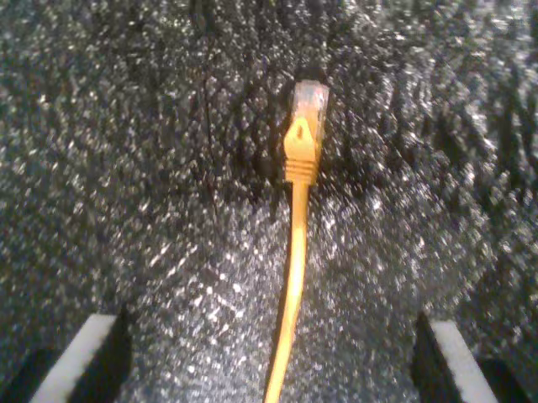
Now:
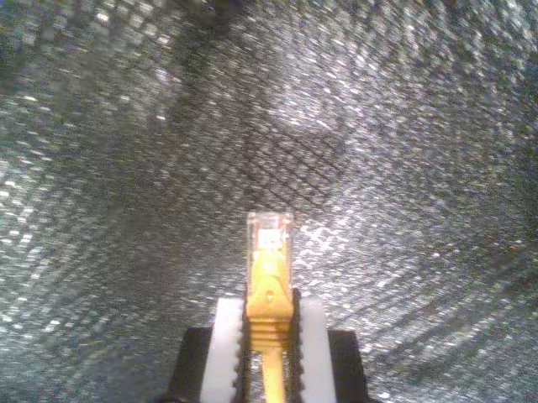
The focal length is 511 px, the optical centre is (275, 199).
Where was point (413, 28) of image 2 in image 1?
[333, 224]
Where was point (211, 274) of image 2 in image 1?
out of view
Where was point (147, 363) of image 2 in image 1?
out of view
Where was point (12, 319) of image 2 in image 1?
out of view
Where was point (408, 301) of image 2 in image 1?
out of view
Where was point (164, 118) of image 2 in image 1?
out of view
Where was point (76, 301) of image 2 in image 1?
out of view
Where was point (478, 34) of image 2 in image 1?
[422, 242]
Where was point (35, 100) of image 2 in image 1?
out of view
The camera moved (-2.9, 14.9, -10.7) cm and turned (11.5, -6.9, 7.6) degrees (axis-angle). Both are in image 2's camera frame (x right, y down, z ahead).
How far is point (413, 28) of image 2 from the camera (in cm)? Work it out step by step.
Match in image 1: (333, 224)
Lens distortion: small
With the camera's turn undone = (333, 224) rotated by (-11.5, 6.9, -7.6) degrees = (409, 318)
Disparity in y = 318 - 28 = 290 px
Pixels from centre = 318 - 199 = 119 px
Depth = (focal length · move down - pixels from centre · move ahead) / disparity = (511 · 14.9 - 119 · (-10.7)) / 290 = (7613.9 - (-1273.3)) / 290 = 8887.2 / 290 = 30.6 cm
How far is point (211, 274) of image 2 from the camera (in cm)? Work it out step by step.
Match in image 1: out of view, so can't triangulate
Estimated depth ≈ 33.5 cm
